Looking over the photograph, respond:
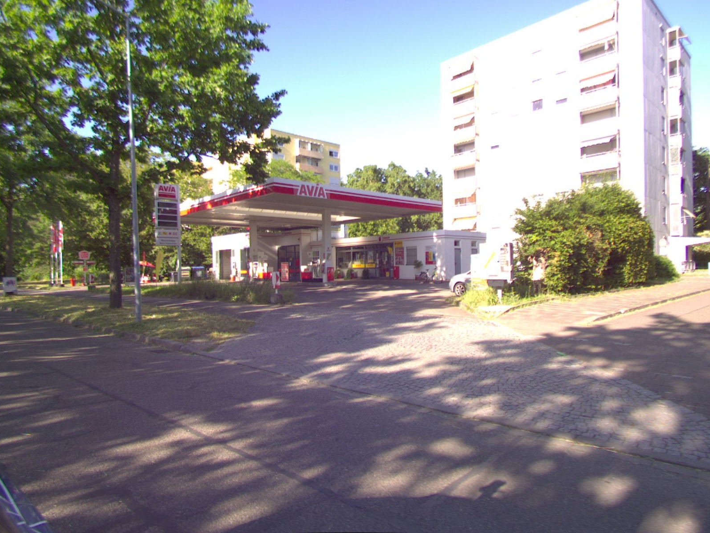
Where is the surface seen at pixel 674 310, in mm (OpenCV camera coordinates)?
(8565, 1149, 11933)

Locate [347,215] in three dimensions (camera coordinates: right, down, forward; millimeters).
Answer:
(-561, -3573, 32066)

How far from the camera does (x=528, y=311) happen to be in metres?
11.8

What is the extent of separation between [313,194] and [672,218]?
38677 millimetres

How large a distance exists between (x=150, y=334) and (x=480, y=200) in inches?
1678

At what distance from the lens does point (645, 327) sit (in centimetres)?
916

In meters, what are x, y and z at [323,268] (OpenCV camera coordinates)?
(-1.96, 0.08, 27.28)

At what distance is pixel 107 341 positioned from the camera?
34.1 ft

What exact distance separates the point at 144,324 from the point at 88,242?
37910mm

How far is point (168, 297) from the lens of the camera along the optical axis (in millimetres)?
23243

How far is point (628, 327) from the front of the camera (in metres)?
9.14

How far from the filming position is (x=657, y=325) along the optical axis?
31.0 ft

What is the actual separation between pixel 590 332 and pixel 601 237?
9260 mm

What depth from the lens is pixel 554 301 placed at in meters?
13.2

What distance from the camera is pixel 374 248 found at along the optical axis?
33.2 meters

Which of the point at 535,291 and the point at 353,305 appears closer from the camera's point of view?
the point at 535,291

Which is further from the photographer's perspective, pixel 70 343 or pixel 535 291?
pixel 535 291

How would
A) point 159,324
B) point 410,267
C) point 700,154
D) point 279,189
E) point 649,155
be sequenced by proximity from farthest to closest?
point 700,154
point 649,155
point 410,267
point 279,189
point 159,324

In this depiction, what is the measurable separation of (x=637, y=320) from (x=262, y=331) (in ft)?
28.9

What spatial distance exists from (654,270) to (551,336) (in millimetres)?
16511

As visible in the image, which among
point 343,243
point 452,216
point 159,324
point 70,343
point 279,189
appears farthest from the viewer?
point 452,216

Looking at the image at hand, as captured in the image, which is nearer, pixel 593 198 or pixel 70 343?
pixel 70 343

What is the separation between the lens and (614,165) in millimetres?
37682
